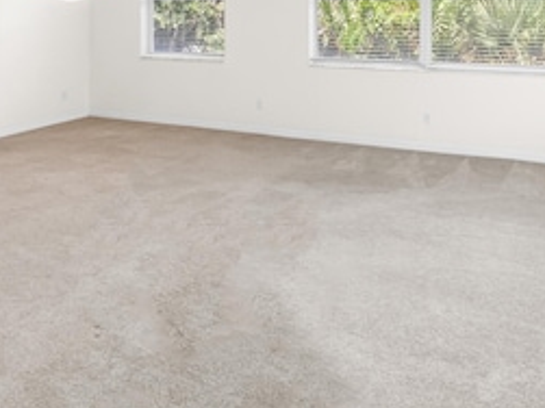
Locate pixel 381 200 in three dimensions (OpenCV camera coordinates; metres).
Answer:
(0.84, -0.03, 5.04)

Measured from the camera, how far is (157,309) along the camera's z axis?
3278mm

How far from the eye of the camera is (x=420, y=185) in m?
5.45

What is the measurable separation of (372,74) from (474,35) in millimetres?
1150

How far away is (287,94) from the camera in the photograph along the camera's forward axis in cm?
753

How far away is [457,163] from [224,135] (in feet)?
9.27

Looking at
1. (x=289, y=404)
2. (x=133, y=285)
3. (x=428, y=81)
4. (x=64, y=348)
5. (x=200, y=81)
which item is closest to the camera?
(x=289, y=404)

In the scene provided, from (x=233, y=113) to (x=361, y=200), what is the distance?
11.0 ft

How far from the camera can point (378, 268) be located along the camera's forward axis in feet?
12.1

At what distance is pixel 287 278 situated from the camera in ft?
11.8

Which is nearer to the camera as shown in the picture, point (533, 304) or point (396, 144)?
point (533, 304)

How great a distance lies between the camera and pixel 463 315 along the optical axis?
10.0 feet

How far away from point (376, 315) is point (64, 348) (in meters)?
1.33

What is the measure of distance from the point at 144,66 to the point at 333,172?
3701mm

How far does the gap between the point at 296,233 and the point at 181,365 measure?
1718mm

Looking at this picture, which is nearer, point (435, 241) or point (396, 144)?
point (435, 241)

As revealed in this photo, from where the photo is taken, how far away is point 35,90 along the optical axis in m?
8.33

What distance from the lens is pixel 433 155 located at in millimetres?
6557

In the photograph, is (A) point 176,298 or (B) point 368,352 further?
(A) point 176,298

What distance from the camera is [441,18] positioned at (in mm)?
6466

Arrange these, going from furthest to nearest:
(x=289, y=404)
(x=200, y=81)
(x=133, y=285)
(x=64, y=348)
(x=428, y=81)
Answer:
(x=200, y=81), (x=428, y=81), (x=133, y=285), (x=64, y=348), (x=289, y=404)

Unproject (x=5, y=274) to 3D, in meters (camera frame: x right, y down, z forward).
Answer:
(-1.37, 0.35, 3.79)

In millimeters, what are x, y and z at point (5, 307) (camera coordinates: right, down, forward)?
(-1216, 460, 3380)
